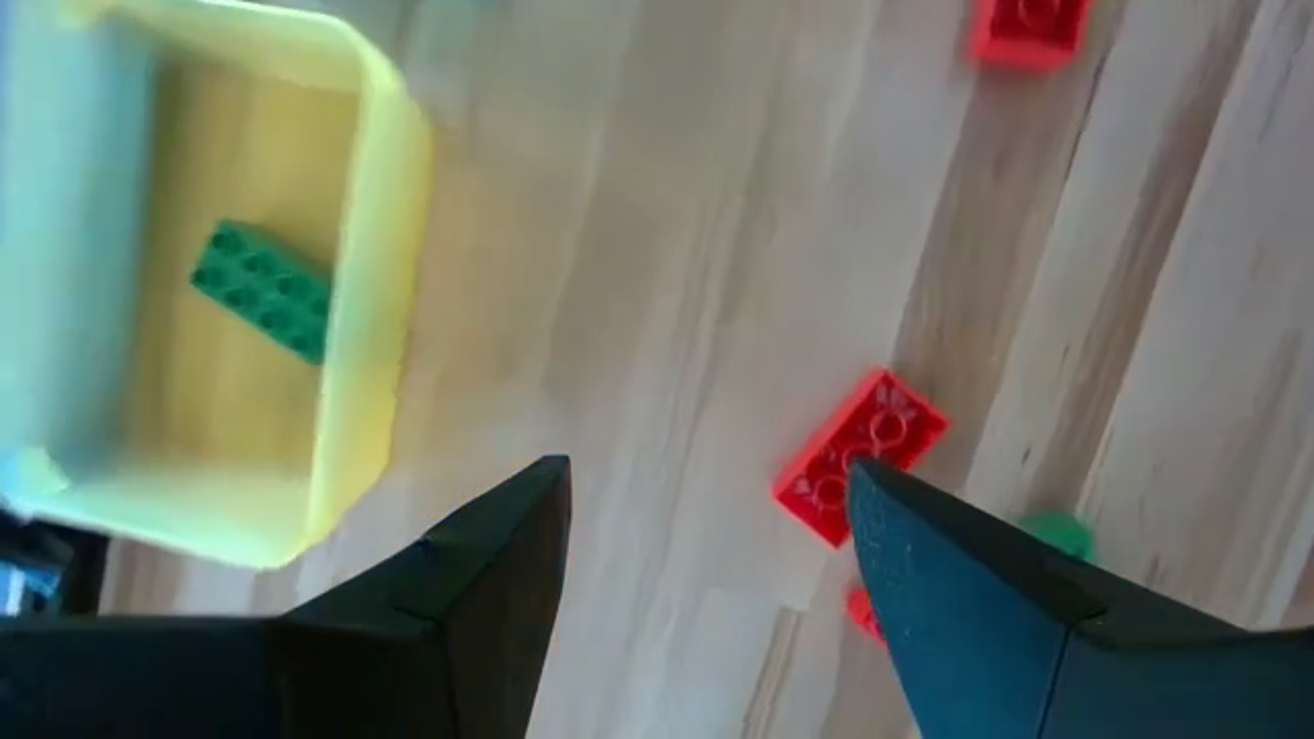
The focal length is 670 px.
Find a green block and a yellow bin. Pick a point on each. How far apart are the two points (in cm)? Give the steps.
Green block: pixel (261, 292), depth ≈ 26.5 cm
Yellow bin: pixel (362, 267), depth ≈ 22.5 cm
Difference in the image plane ≈ 5.9 cm
Depth difference = 26.5 − 22.5 = 4.0 cm
Distance = √(difference in the image plane² + depth difference²) = √(5.9² + 4.0²) = 7.1 cm
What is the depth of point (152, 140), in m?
0.269
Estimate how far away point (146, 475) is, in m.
0.274
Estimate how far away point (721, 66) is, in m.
0.258
